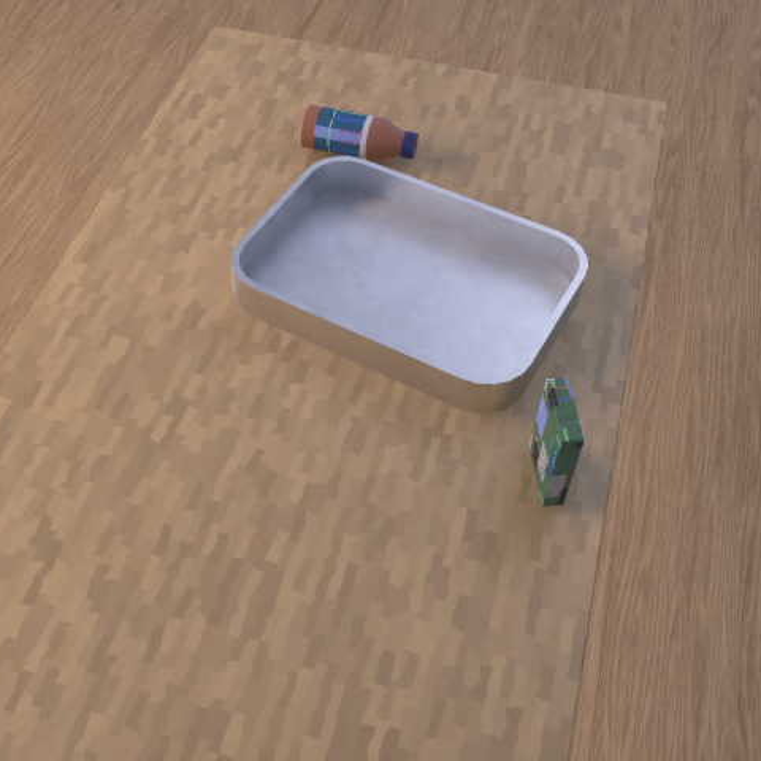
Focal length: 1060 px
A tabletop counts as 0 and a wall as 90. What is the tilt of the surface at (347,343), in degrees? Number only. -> 90
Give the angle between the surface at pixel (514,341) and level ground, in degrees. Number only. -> 0
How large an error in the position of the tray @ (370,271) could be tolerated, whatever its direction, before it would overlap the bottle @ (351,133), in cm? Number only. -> 3.6
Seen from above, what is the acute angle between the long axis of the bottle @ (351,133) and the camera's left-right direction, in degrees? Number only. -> 15
